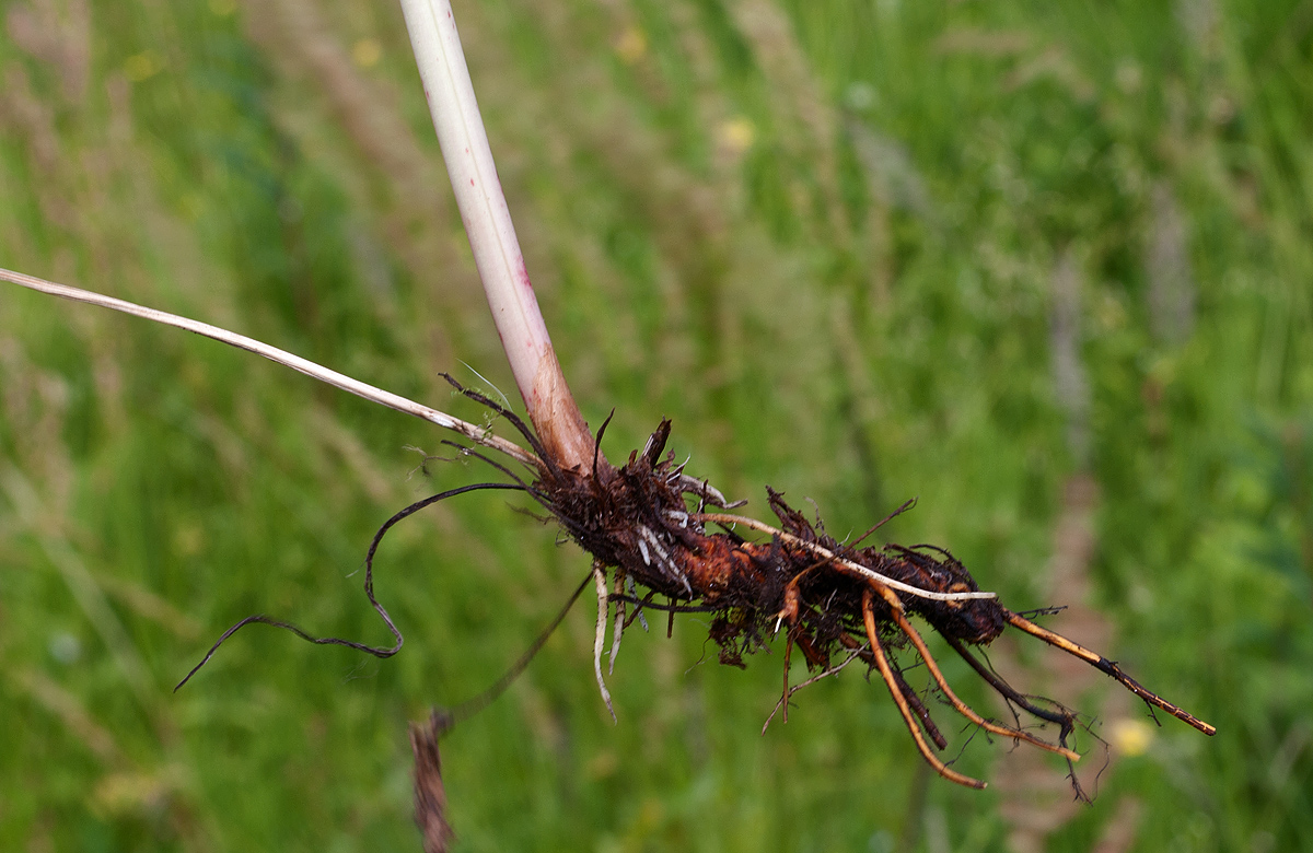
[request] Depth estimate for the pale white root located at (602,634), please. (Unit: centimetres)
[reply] 14.9
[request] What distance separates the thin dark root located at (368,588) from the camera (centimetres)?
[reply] 13.8
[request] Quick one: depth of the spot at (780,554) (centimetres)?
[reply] 14.8
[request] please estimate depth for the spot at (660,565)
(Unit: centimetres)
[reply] 14.6
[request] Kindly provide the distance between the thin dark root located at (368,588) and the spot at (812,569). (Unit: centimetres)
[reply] 4.5
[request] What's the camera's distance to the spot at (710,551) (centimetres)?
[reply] 14.8
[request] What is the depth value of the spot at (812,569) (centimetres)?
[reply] 14.8
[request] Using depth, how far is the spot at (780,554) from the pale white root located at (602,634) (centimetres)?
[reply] 2.0
